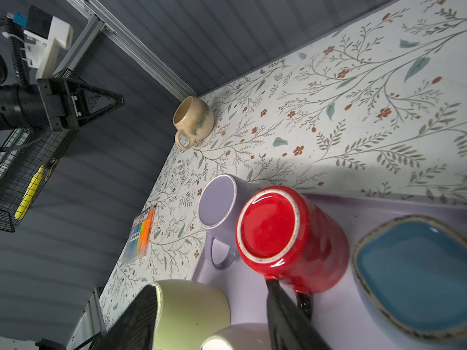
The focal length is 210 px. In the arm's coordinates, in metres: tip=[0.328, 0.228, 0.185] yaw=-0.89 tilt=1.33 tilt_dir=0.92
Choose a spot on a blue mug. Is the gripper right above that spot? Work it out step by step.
Blue mug: at (428, 276)
Spot straight below the gripper: (342, 338)
Gap right in the picture: about 0.077 m
Gap up in the picture: about 0.006 m
Picture right, in the arm's axes = (cos(yaw), sin(yaw)) = (cos(-0.89), sin(-0.89)) = (0.629, -0.777)
Picture up, in the arm's axes = (-sin(yaw), cos(yaw)) = (0.777, 0.629)
Move = gap right * picture right + gap up * picture up = 0.077 * (0.629, -0.777) + 0.006 * (0.777, 0.629) = (0.053, -0.056) m
New position = tip + move = (0.328, 0.228) + (0.053, -0.056) = (0.381, 0.172) m
Length of the move = sqrt(0.053^2 + (-0.056)^2) = 0.077 m
Lined up (within 0.02 m)? 0.077 >= 0.02, so no
